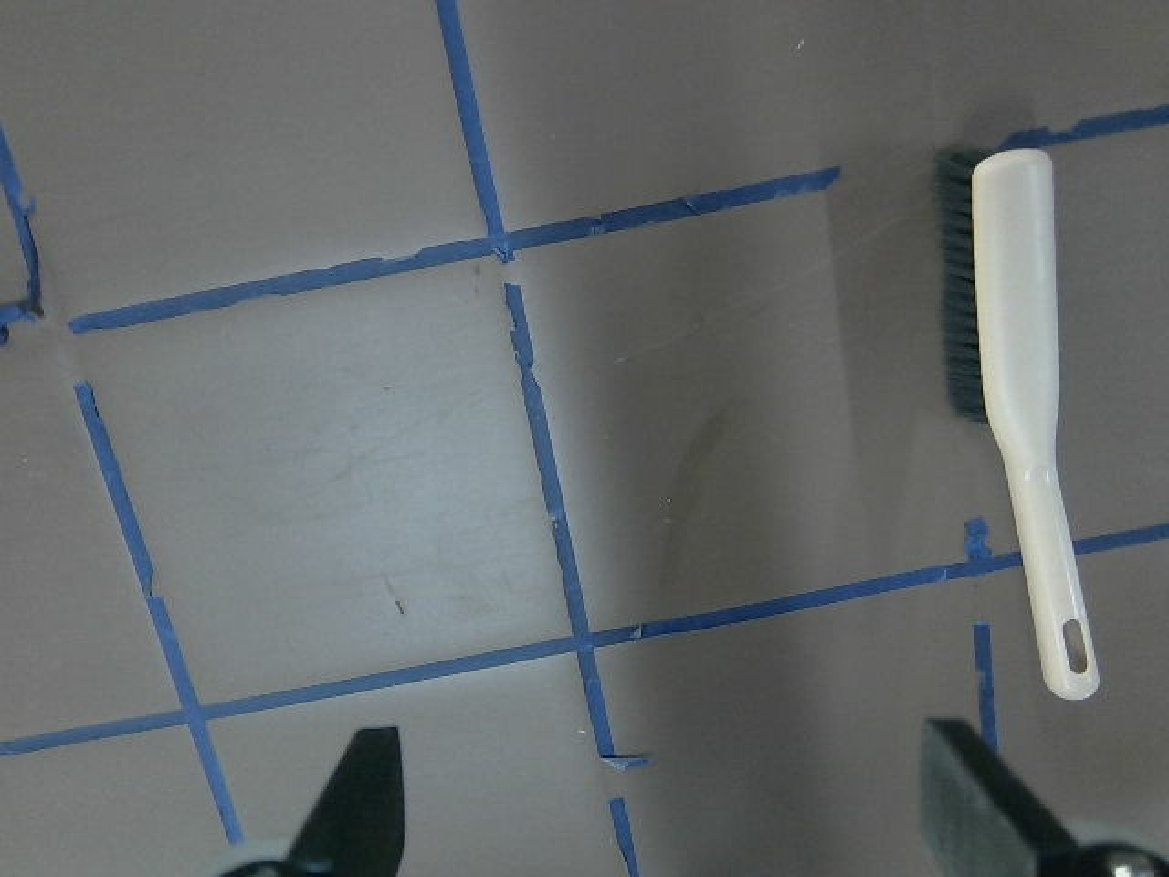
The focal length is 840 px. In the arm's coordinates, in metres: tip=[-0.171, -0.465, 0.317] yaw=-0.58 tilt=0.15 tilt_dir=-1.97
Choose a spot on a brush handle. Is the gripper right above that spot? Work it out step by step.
Brush handle: pixel (1012, 201)
Where the gripper would land: (595, 401)
Error right in the image ≈ 0.201 m
Error up in the image ≈ 0.105 m
Image right, in the arm's axes = (cos(yaw), sin(yaw)) = (cos(-0.58), sin(-0.58)) = (0.836, -0.548)
Image up, in the arm's axes = (-sin(yaw), cos(yaw)) = (0.548, 0.836)
Move = error right × image right + error up × image up = 0.201 × (0.836, -0.548) + 0.105 × (0.548, 0.836) = (0.226, -0.022) m
Target = tip + move = (-0.171, -0.465) + (0.226, -0.022) = (0.055, -0.487) m
Length of the move = √(0.226² + (-0.022)²) = 0.227 m
Lined up (within 0.02 m)? 0.227 ≥ 0.02, so no
